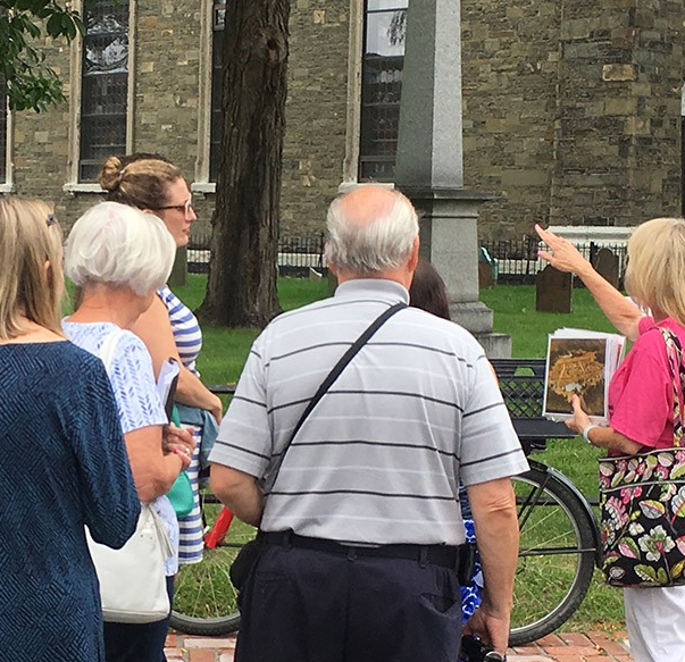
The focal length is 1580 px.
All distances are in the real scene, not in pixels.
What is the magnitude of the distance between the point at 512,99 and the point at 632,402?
80.4ft

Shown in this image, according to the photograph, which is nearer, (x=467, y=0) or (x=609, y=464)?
(x=609, y=464)

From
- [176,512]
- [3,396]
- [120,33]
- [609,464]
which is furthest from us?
[120,33]

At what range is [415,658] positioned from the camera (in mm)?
3466

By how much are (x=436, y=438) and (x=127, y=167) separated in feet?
5.21

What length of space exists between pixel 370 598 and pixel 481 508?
340mm

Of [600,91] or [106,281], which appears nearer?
[106,281]

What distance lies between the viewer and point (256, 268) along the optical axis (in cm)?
1778

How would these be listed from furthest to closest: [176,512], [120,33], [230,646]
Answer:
[120,33] > [230,646] > [176,512]

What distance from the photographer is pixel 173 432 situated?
3.67m

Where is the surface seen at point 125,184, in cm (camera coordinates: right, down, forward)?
(-63, -43, 460)

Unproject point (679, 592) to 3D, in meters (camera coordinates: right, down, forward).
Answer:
(1.02, 0.79, 4.86)

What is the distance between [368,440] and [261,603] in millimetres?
435

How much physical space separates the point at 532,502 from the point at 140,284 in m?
3.42

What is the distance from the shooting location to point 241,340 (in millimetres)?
16203

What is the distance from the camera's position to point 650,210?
1074 inches

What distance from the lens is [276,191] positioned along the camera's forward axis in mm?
18026

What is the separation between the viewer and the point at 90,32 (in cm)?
3601

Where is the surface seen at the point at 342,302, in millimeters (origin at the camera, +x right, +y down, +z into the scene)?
(0, -64, 3569)

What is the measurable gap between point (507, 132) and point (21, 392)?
26212 millimetres

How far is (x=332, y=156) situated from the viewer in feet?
104

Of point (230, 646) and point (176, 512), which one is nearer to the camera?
point (176, 512)

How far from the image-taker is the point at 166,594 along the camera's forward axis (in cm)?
369
